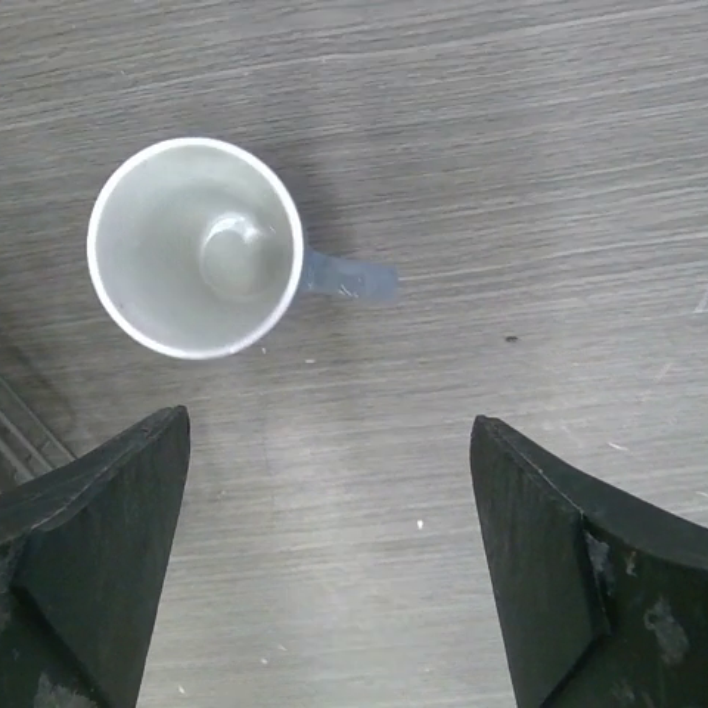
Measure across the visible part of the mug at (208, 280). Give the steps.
True size ≈ 6.6 cm
Edge pixels: (150, 349), (287, 190)
Size in pixels = √((287 − 150)² + (349 − 190)²) = 210 px
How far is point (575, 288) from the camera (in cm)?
27.9
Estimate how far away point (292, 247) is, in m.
0.201
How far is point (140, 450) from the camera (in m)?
0.117
